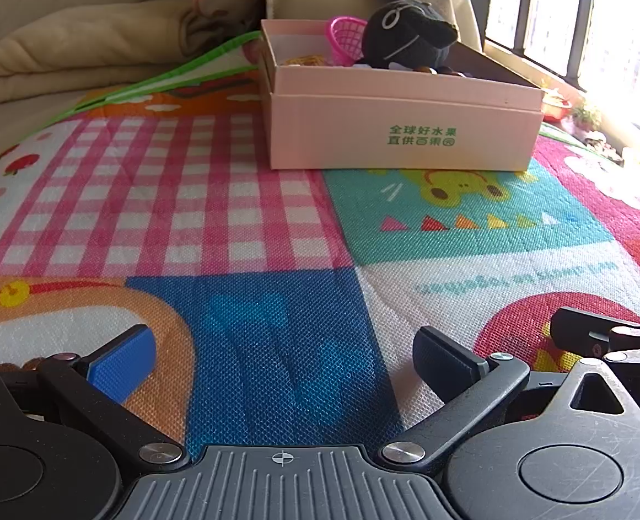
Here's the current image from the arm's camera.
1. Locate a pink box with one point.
(402,129)
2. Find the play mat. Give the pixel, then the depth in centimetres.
(258,223), 21.5 centimeters
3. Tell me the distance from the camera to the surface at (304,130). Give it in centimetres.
24.2
